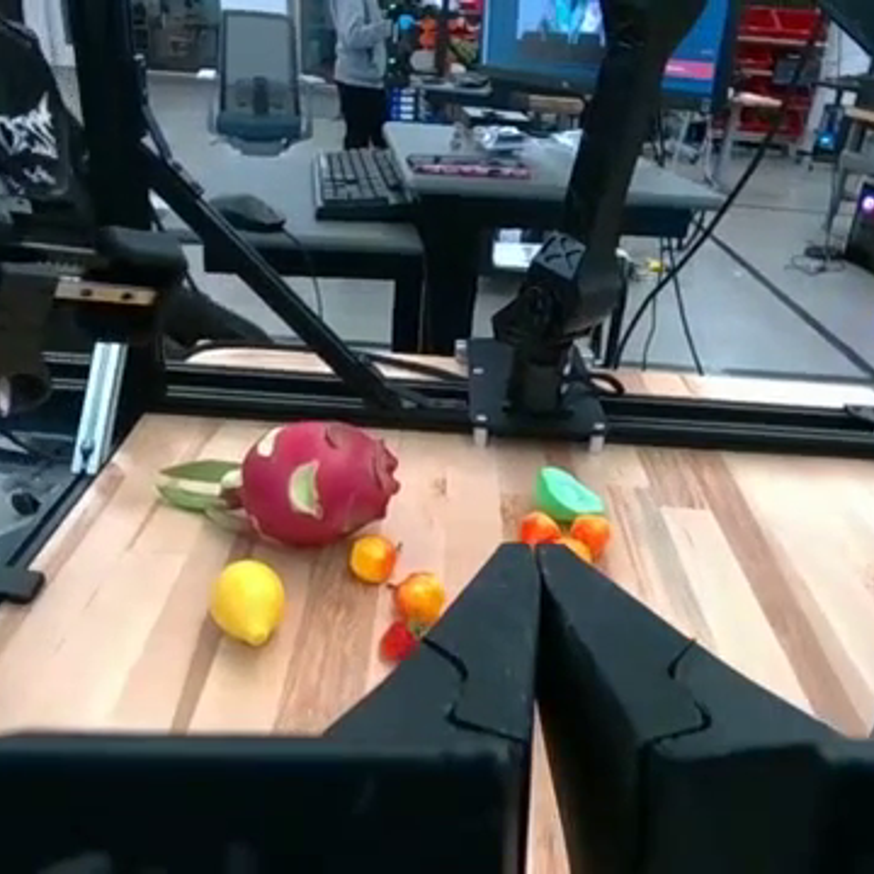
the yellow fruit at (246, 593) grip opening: 4.2 cm.
